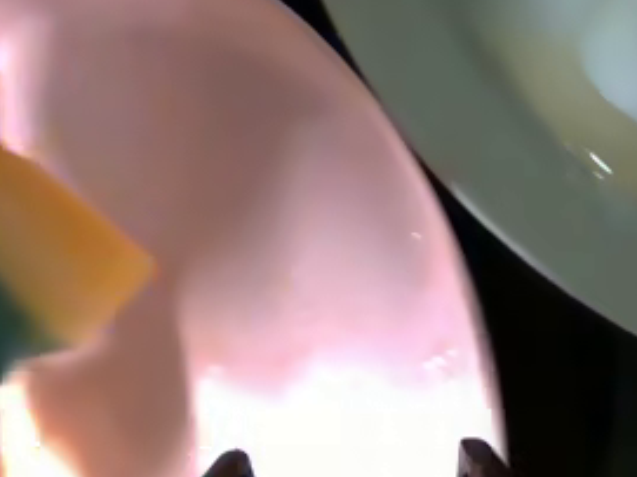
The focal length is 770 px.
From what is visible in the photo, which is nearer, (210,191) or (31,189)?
(31,189)

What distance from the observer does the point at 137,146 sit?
0.156 metres

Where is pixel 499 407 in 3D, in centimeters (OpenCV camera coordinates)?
(3.0, 2.8, 12.4)

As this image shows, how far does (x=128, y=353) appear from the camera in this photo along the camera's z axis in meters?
0.169

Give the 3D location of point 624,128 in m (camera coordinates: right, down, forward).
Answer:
(0.044, -0.016, 0.109)

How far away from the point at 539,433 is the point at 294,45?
7.6 cm

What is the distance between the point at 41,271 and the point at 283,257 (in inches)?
1.88

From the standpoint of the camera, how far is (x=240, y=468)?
0.087 metres

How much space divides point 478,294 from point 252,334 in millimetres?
46

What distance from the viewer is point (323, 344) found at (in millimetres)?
139

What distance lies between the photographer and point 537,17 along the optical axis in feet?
0.368

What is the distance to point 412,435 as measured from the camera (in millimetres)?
131

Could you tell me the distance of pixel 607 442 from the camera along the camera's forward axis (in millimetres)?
118

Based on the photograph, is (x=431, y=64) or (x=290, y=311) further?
(x=290, y=311)

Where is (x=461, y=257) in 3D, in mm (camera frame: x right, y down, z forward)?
(23, 3, 124)

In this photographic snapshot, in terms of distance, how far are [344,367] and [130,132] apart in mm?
65

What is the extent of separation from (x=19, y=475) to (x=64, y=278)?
111 mm

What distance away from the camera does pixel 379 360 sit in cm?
13.3

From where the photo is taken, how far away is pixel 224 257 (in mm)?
149

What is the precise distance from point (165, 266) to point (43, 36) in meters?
0.055

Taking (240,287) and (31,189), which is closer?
(31,189)
